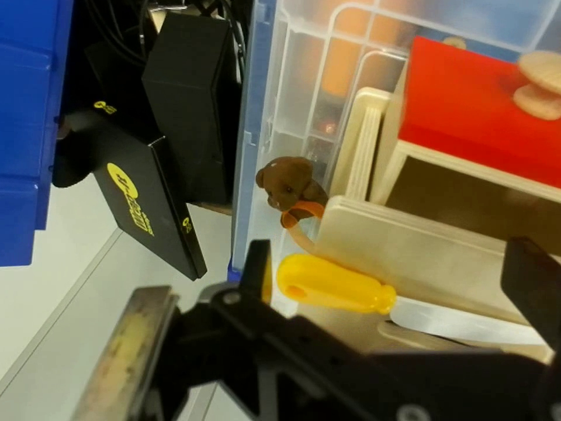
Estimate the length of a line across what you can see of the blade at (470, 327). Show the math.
Real span ≈ 7.2 cm
Edge pixels: (391, 309), (542, 344)
Span in pixels = √((542 - 391)² + (344 - 309)²) = 155 px
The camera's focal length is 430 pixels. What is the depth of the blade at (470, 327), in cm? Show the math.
Depth = focal length × real span / span in pixels = 430 × 7.2 / 155 = 20.0 cm
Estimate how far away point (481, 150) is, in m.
0.167
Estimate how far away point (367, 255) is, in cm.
19.1
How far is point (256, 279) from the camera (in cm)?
12.5
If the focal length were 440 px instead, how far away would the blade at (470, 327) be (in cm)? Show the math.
Depth = focal length × real span / span in pixels = 440 × 7.2 / 155 = 20.4 cm
